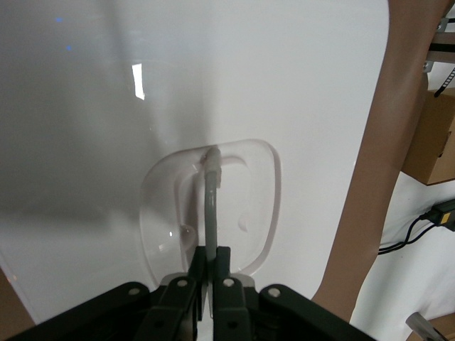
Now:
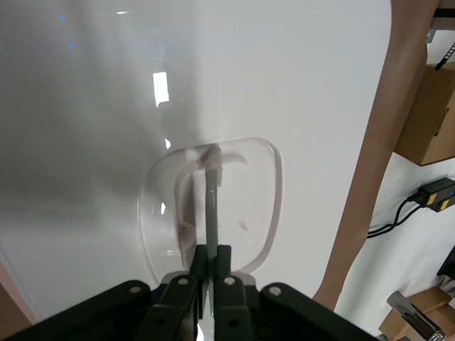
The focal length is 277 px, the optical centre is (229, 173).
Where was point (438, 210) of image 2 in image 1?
[453, 230]
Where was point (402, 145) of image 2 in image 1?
[409, 166]
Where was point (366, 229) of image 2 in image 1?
[376, 245]
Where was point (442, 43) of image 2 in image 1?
[442, 71]
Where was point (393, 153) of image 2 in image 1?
[400, 173]
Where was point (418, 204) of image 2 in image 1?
[432, 223]
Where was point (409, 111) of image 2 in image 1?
[413, 133]
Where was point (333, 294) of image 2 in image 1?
[345, 309]
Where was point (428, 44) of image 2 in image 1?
[427, 73]
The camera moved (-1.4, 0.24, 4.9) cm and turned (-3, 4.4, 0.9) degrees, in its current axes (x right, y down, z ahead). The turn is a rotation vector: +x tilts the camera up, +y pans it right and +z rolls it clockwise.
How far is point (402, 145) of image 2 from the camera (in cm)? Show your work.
Same point in image 1: (409, 166)
Lens distortion: small
With the camera's turn undone = (409, 166) rotated by (3, -4.4, -0.9) degrees = (380, 150)
Shift in x = 380 - 402 = -22 px
Pixels from centre = 380 - 229 = 151 px
Depth = (focal length × move right - pixels from centre × move ahead) / shift = (277 × (-1.4) - 151 × 4.9) / (-22) = (-387.8 - 739.9) / (-22) = -1127.7 / (-22) = 51.3 cm
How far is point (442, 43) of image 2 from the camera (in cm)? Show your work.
Same point in image 1: (442, 71)
Lens distortion: small
With the camera's turn undone = (442, 71) rotated by (3, -4.4, -0.9) degrees = (412, 57)
Shift in x = 412 - 442 = -30 px
Pixels from centre = 412 - 229 = 183 px
Depth = (focal length × move right - pixels from centre × move ahead) / shift = (277 × (-1.4) - 183 × 4.9) / (-30) = (-387.8 - 896.7) / (-30) = -1284.5 / (-30) = 42.8 cm
